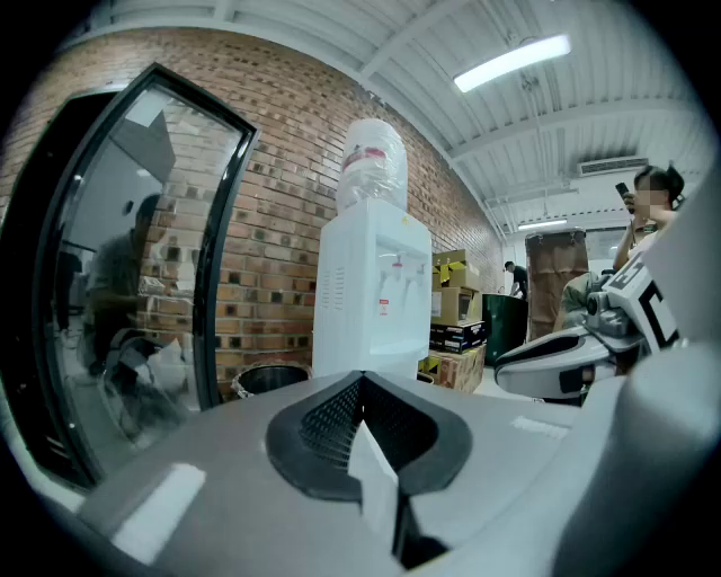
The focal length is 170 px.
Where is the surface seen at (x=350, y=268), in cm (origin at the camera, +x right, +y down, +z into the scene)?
(-2.3, -4.8, 41.9)

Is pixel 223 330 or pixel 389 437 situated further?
pixel 223 330

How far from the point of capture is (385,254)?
449mm

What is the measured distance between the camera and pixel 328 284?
50.8 cm

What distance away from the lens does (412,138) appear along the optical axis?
4.466 ft

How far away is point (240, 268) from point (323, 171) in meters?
0.616

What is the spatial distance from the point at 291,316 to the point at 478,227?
3167 millimetres

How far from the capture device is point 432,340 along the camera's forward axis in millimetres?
997

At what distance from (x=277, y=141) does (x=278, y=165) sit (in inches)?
5.81

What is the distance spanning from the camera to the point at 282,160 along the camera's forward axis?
2.067ft

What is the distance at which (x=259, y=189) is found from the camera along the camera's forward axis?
58.2 cm

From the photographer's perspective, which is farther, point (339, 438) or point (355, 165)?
point (355, 165)

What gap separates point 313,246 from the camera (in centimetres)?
72.3

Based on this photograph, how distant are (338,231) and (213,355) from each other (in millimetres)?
448

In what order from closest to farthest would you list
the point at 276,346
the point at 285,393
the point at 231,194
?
the point at 285,393
the point at 231,194
the point at 276,346

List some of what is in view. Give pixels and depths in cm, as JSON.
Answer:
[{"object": "dispenser", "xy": [371, 294], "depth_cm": 38.7}]

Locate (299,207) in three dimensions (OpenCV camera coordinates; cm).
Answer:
(-26.8, -35.2, 68.5)

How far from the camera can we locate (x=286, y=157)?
0.642 metres
